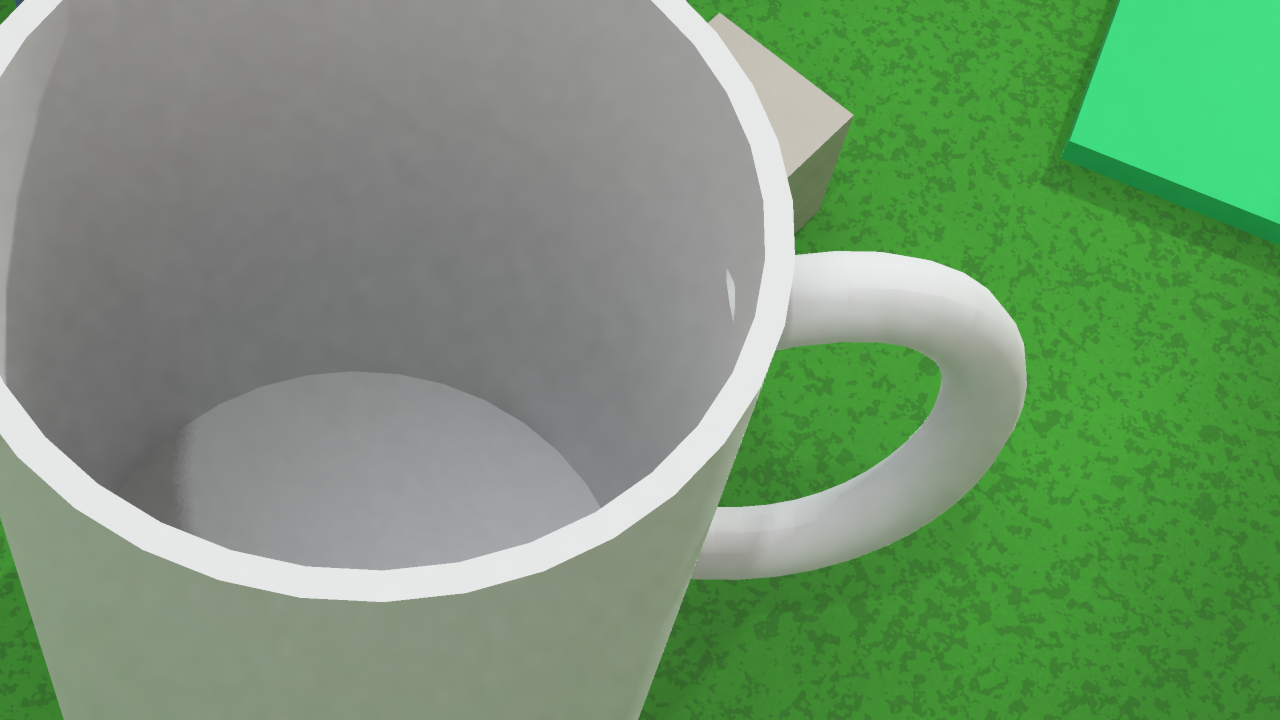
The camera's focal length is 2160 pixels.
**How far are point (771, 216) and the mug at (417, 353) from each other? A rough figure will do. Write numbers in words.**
One hundred ten millimetres.

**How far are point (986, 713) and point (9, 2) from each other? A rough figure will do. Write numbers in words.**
One hundred ninety millimetres.

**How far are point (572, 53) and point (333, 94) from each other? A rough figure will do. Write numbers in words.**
Thirty-three millimetres.

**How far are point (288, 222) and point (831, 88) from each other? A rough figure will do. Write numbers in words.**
One hundred fifteen millimetres.

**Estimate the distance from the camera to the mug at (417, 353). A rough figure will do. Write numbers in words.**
Three hundred thirteen millimetres.

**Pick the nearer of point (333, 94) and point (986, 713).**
Point (333, 94).

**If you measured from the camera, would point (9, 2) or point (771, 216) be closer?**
Point (771, 216).

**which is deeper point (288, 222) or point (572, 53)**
Point (288, 222).

